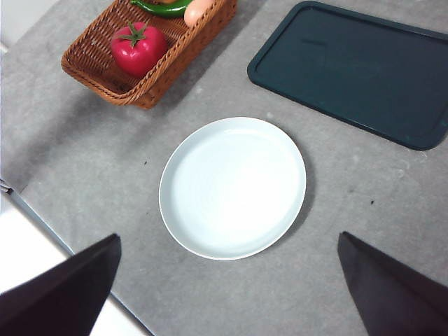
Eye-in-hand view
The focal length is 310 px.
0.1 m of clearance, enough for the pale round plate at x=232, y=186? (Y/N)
N
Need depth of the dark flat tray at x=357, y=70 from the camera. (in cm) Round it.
42 cm
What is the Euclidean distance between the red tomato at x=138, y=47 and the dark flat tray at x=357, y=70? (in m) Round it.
0.31 m
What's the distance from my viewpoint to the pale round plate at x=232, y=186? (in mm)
397 mm
